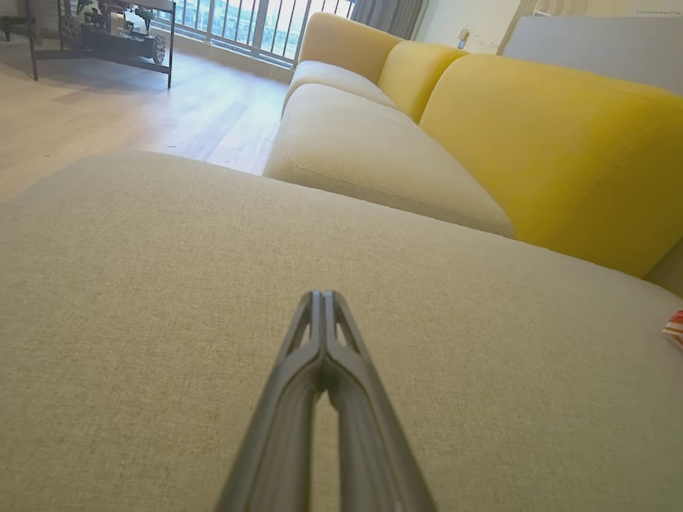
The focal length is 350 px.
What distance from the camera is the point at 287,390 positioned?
69 mm

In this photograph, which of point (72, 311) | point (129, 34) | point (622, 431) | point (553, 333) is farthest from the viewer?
point (129, 34)

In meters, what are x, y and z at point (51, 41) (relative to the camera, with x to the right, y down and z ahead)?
(-1.780, -1.328, 2.008)

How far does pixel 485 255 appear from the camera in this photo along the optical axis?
1.501ft

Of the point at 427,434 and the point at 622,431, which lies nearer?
the point at 427,434

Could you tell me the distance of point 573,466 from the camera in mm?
239

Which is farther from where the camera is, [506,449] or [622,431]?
[622,431]

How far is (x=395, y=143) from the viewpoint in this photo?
3.098ft

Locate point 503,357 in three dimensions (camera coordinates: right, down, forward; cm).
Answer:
(13.7, 8.6, 29.9)

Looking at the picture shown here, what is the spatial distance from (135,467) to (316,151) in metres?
0.65

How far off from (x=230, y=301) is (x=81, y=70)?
7.720ft

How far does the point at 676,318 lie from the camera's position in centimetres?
42.2

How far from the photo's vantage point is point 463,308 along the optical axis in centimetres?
33.9

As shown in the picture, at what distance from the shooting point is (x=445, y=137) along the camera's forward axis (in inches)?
53.69

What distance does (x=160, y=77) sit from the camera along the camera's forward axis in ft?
7.29

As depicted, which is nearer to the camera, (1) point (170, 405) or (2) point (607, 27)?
(1) point (170, 405)

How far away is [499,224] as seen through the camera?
796 mm

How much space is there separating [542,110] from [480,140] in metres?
0.23

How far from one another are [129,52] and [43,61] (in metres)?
0.63

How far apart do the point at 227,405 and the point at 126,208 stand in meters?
0.22

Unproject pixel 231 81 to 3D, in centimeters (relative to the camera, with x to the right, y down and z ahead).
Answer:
(-87.6, -139.5, 276.8)

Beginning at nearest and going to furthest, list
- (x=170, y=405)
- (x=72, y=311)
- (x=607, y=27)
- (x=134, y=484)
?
(x=134, y=484) < (x=170, y=405) < (x=72, y=311) < (x=607, y=27)

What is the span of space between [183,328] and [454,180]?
0.77 meters
